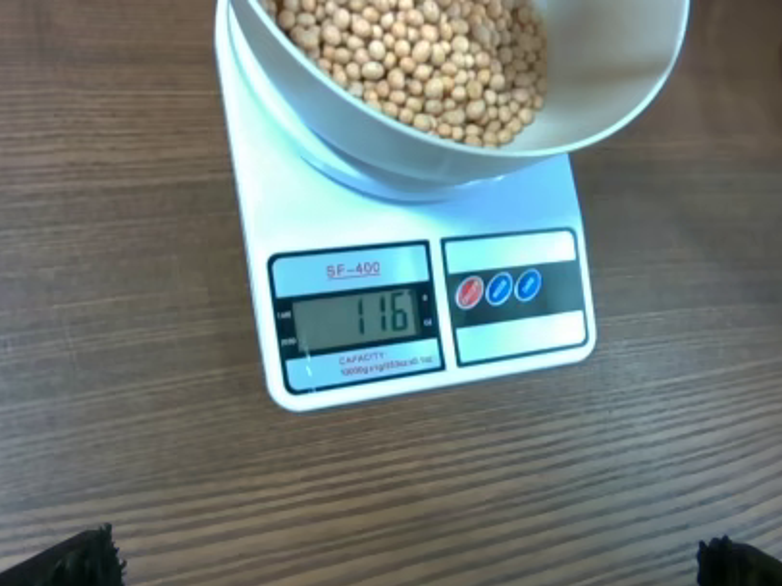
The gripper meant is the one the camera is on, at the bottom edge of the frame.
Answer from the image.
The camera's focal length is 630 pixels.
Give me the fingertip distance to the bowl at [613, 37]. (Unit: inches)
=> 9.1 inches
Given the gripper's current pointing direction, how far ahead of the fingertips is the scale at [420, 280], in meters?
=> 0.179 meters
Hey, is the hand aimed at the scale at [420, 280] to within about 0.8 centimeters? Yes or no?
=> no
